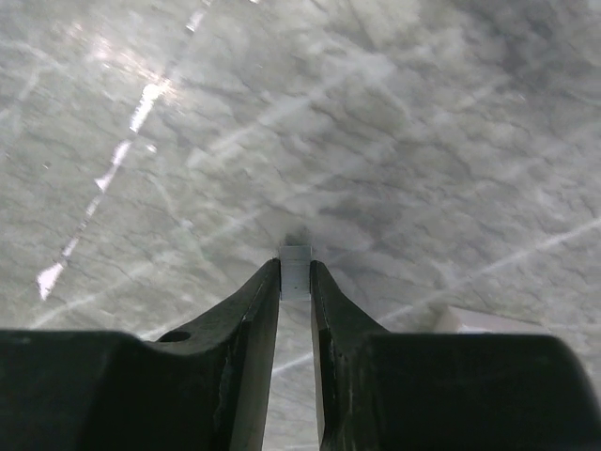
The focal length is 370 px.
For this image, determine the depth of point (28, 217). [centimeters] 14.2
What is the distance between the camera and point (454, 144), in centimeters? 13.4
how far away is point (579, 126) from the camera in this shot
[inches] 5.2
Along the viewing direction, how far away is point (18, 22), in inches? 4.4
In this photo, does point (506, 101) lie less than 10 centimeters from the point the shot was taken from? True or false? false
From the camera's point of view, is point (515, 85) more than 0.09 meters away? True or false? true
